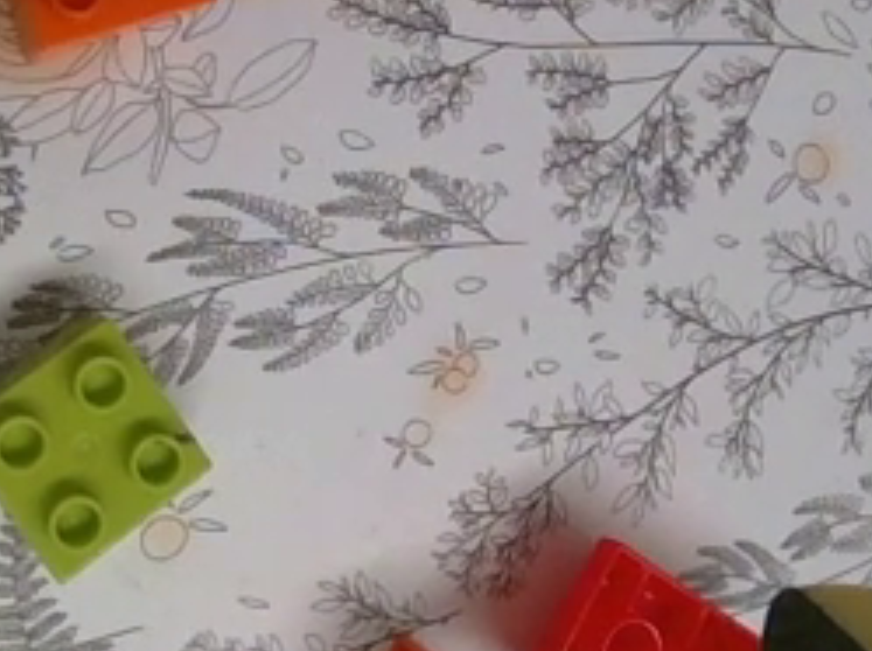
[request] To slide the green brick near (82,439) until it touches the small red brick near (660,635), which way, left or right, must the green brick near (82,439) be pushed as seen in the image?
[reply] right
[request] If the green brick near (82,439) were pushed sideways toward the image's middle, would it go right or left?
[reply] right
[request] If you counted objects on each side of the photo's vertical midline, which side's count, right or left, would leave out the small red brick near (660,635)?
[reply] left
